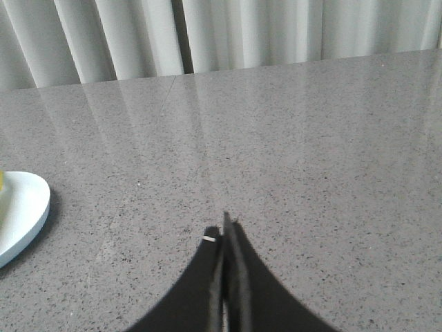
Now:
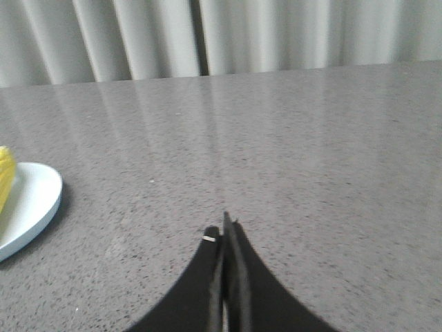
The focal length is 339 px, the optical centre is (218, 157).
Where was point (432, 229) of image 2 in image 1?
[402, 219]
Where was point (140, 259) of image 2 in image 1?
[130, 261]
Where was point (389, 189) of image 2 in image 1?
[363, 182]
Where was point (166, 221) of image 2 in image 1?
[153, 223]
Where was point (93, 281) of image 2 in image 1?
[85, 286]
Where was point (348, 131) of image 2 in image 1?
[326, 126]
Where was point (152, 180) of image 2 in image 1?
[139, 183]
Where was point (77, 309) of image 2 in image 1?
[71, 313]
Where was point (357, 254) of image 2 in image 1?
[332, 246]
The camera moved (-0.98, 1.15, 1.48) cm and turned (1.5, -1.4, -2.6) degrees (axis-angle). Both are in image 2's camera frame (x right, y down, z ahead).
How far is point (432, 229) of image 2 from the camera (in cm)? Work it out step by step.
Same point in image 1: (402, 219)
Lens distortion: small
Corrected for the turn = (402, 219) rotated by (-1.5, 1.4, 2.6) degrees = (411, 238)
Shift in x = 411 - 432 = -21 px
Pixels from centre = 411 - 218 = 193 px
Depth = (focal length * move right - pixels from centre * move ahead) / shift = (339 * (-0.98) - 193 * 1.48) / (-21) = (-332.22 - 285.64) / (-21) = -617.86 / (-21) = 29.4 cm
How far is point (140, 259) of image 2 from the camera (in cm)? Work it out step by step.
Same point in image 1: (130, 261)
Lens distortion: small
Corrected for the turn = (130, 261) rotated by (-1.5, 1.4, 2.6) degrees = (133, 266)
Shift in x = 133 - 140 = -7 px, too small to triangulate
Depth by eye ~ 30.0 cm
